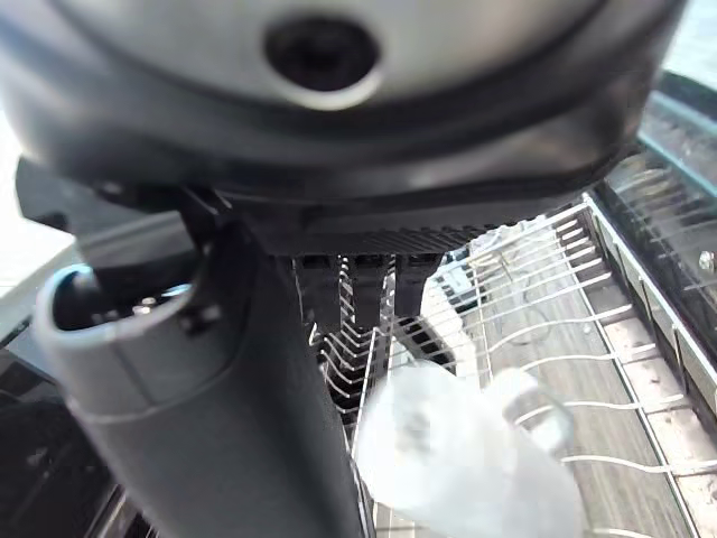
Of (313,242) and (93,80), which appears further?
(313,242)

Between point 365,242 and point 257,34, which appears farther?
point 365,242

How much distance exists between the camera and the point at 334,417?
0.277 feet

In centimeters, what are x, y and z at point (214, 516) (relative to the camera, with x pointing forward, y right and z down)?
(6.2, -2.6, 4.3)

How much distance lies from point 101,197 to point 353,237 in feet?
0.15

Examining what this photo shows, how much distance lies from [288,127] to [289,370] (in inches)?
1.66

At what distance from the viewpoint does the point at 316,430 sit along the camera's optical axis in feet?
0.23

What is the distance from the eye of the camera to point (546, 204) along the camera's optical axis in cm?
6.4

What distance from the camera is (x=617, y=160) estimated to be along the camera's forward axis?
0.200 feet

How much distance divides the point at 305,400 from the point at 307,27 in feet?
0.20

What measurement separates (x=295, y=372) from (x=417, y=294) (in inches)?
3.53

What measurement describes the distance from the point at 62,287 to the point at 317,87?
49 millimetres

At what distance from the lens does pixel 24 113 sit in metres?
0.04

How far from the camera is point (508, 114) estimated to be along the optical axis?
50 millimetres

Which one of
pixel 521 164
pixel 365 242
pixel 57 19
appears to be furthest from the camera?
pixel 365 242

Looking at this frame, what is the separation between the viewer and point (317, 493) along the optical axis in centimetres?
7.2

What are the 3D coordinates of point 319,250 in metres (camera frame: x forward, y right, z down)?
(0.079, -0.009, -0.007)

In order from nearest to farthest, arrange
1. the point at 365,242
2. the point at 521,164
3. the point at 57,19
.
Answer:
the point at 57,19
the point at 521,164
the point at 365,242

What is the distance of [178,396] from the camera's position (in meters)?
0.05

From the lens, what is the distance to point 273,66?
4.2 cm

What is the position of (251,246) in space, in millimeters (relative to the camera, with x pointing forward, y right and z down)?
(61, -19, -6)

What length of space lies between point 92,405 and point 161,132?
0.133 ft
